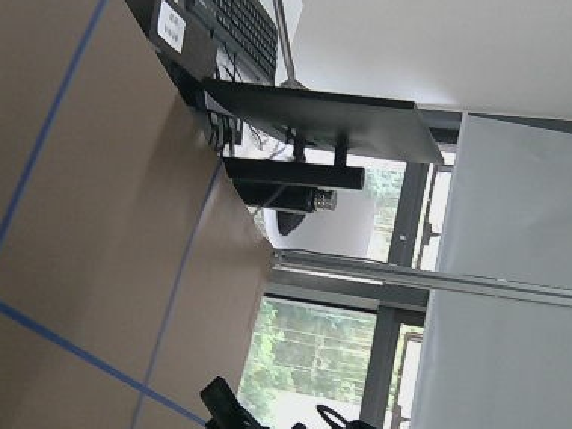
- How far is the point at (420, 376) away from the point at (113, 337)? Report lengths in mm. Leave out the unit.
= 1813
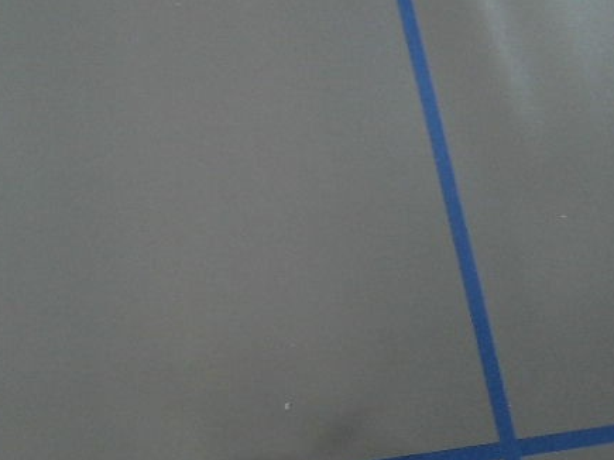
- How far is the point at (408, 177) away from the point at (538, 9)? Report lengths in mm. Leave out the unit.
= 155
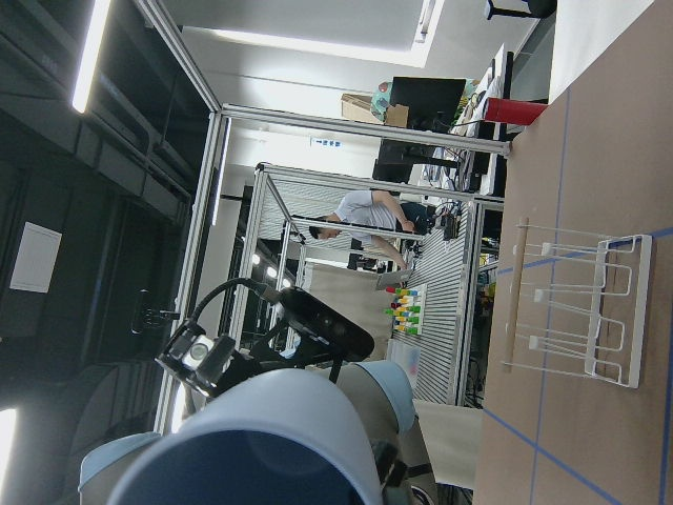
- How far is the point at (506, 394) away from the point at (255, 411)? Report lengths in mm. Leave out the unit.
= 1207
